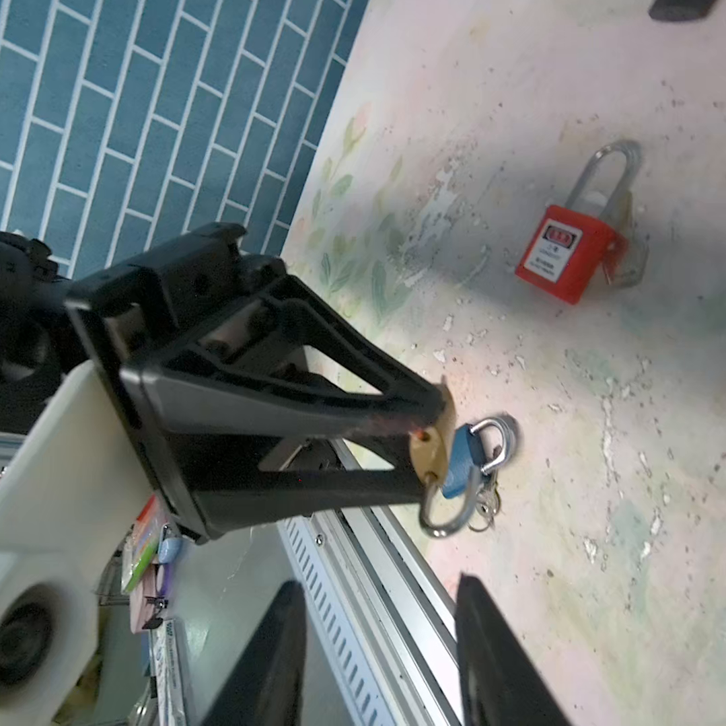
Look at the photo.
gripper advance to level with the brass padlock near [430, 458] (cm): 3.9
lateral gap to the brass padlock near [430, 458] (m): right 0.018
